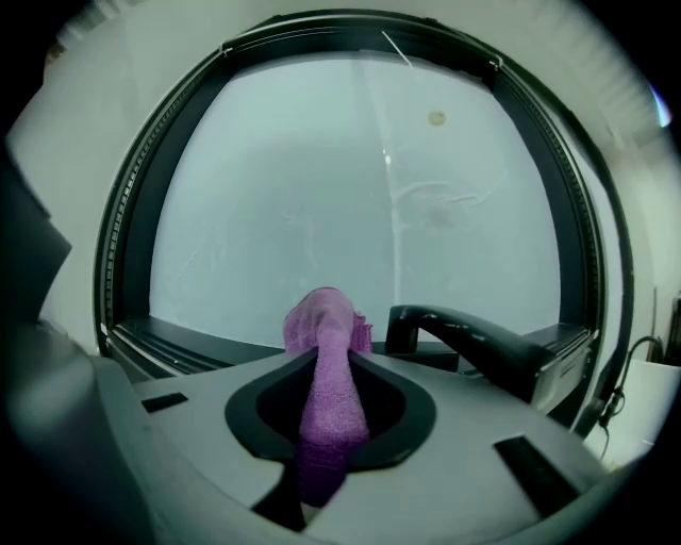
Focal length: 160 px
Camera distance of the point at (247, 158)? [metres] 0.197 metres.
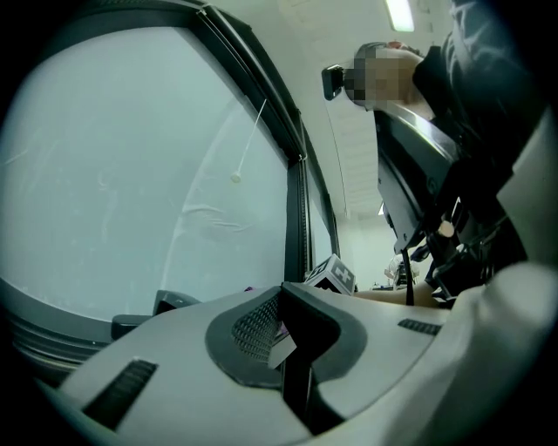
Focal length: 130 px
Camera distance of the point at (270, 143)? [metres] 0.562 metres.
